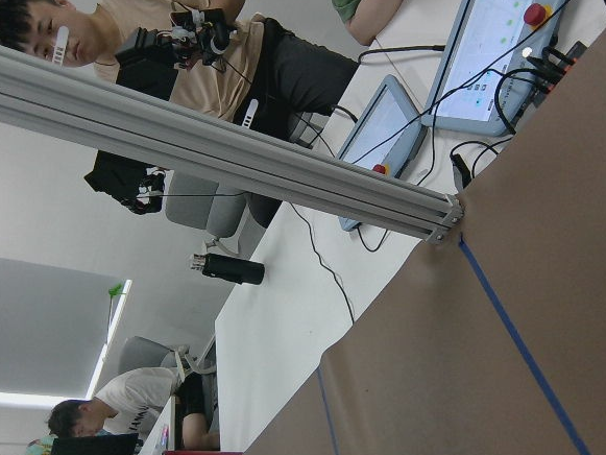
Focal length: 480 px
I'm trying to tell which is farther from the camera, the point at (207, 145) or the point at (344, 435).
the point at (344, 435)

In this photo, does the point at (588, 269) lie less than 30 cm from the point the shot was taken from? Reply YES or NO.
NO

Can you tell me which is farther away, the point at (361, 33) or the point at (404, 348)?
the point at (361, 33)

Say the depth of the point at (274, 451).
approx. 97.2 cm

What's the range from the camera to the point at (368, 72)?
approx. 118.2 cm

